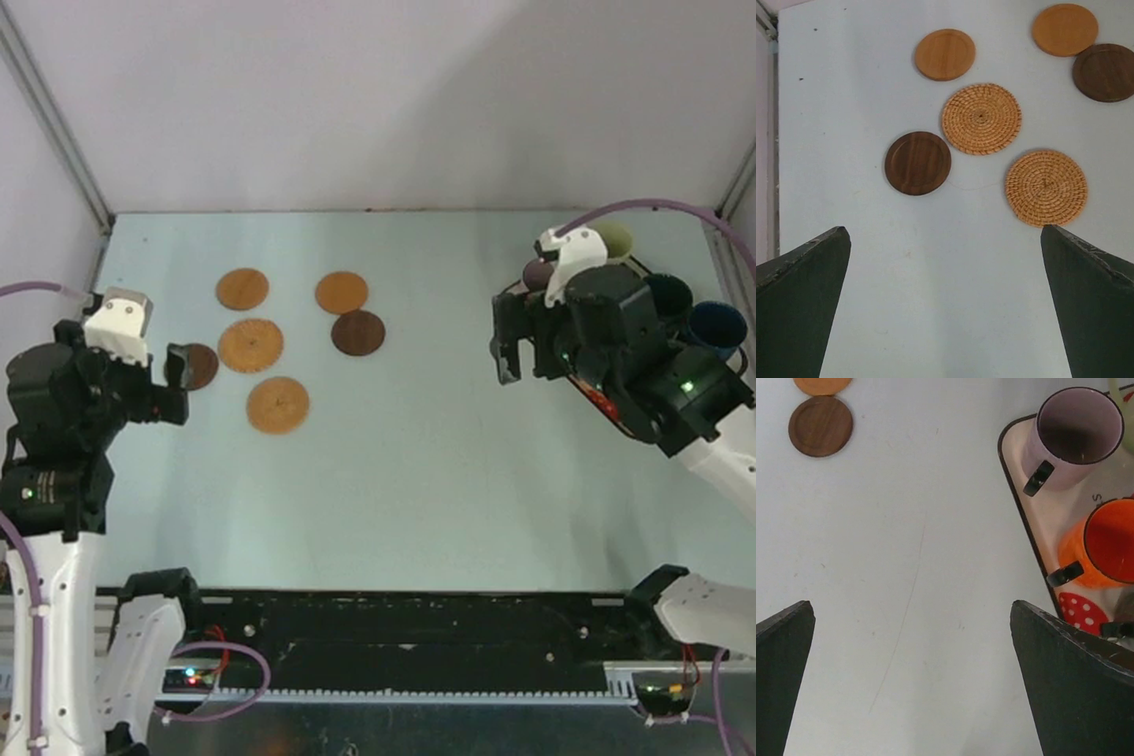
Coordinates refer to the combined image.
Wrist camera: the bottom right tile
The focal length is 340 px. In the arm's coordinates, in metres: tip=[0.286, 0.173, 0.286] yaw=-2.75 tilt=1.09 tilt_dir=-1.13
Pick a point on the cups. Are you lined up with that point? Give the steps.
Cups: at (1127, 539)
Spot straight below the gripper: (932, 626)
Error right in the picture ≈ 0.229 m
Error up in the picture ≈ 0.098 m
Picture right, in the arm's axes = (cos(yaw), sin(yaw)) = (cos(-2.75), sin(-2.75)) = (-0.924, -0.382)
Picture up, in the arm's axes = (-sin(yaw), cos(yaw)) = (0.382, -0.924)
Move = error right × picture right + error up × picture up = 0.229 × (-0.924, -0.382) + 0.098 × (0.382, -0.924) = (-0.174, -0.178) m
New position = tip + move = (0.286, 0.173) + (-0.174, -0.178) = (0.112, -0.005) m
Distance to move = √((-0.174)² + (-0.178)²) = 0.249 m
Lined up (within 0.02 m)? 0.249 ≥ 0.02, so no
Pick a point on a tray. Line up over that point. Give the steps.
Tray: at (1119, 479)
Spot straight below the gripper: (932, 626)
Error right in the picture ≈ 0.240 m
Error up in the picture ≈ 0.184 m
Picture right, in the arm's axes = (cos(yaw), sin(yaw)) = (cos(-2.75), sin(-2.75)) = (-0.924, -0.382)
Picture up, in the arm's axes = (-sin(yaw), cos(yaw)) = (0.382, -0.924)
Move = error right × picture right + error up × picture up = 0.240 × (-0.924, -0.382) + 0.184 × (0.382, -0.924) = (-0.151, -0.262) m
New position = tip + move = (0.286, 0.173) + (-0.151, -0.262) = (0.135, -0.089) m
Distance to move = √((-0.151)² + (-0.262)²) = 0.302 m
Lined up already (within 0.02 m)? 0.302 ≥ 0.02, so no
